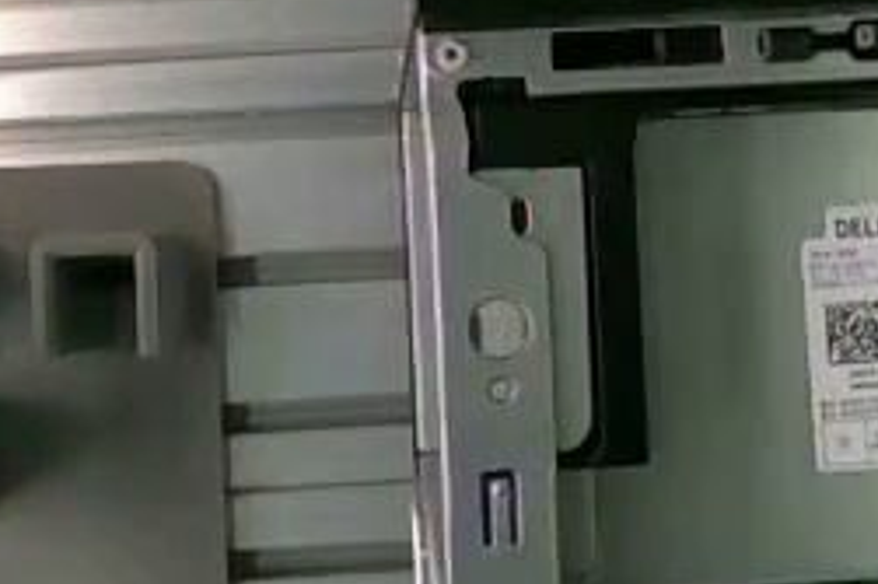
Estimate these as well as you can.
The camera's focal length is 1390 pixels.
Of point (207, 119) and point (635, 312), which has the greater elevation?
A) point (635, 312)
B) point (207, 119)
A) point (635, 312)
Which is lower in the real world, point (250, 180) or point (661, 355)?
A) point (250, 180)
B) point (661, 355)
A) point (250, 180)
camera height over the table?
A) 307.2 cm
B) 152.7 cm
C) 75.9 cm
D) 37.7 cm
D) 37.7 cm
